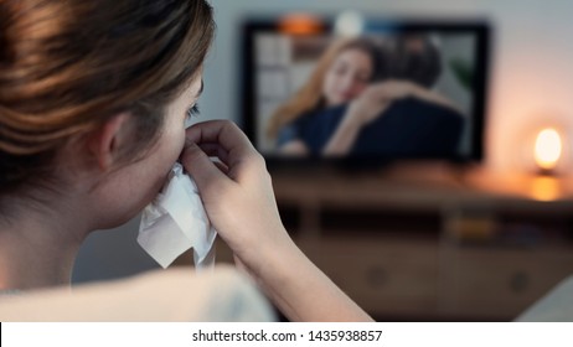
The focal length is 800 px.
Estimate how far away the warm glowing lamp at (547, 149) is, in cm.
228.3
